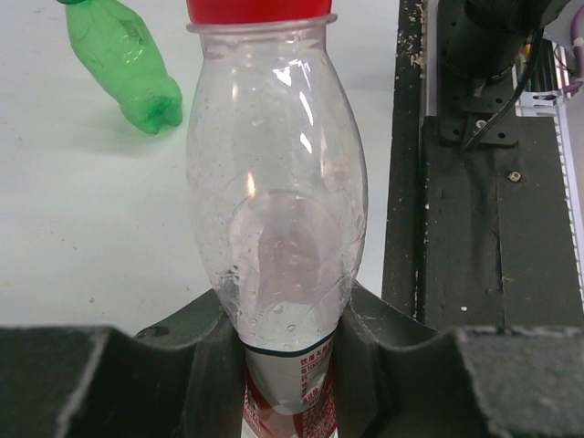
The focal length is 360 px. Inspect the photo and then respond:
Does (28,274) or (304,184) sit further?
(28,274)

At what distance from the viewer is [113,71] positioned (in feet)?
0.942

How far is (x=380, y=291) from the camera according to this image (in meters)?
0.295

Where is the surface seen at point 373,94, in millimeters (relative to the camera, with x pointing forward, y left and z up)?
(371, -82, 133)

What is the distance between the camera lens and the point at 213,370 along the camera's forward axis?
0.247ft

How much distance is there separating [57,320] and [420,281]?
0.312m

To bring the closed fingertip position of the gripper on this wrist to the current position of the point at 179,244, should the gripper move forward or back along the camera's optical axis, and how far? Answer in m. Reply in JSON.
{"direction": "forward", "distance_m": 0.174}

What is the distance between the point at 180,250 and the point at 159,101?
0.466 feet

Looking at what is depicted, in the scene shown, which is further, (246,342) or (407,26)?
(407,26)

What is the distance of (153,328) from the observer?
0.079 metres

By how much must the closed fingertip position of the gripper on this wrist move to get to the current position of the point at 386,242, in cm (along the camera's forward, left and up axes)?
(16.3, -8.2, 0.0)

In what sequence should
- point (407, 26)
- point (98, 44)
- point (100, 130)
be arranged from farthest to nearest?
point (407, 26) → point (100, 130) → point (98, 44)

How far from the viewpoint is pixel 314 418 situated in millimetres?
114

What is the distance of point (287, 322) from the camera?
88 millimetres

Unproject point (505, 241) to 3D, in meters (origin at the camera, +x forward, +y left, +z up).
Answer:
(0.297, -0.177, -0.017)

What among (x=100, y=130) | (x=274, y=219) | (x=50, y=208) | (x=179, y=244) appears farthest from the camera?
(x=100, y=130)

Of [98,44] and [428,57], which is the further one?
[428,57]

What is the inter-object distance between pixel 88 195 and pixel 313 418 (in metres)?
0.329

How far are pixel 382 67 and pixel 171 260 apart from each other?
295mm

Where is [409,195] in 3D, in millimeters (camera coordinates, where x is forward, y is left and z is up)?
(332, -106, 24)

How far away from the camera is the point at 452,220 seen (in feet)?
1.015

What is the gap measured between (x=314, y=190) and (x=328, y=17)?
0.037 meters

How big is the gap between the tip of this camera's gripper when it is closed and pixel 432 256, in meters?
0.191

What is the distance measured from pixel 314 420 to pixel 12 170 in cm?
41.4

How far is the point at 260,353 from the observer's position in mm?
93

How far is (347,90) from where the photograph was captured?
37.4cm

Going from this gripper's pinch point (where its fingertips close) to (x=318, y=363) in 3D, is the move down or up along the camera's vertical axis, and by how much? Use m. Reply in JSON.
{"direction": "down", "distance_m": 0.022}
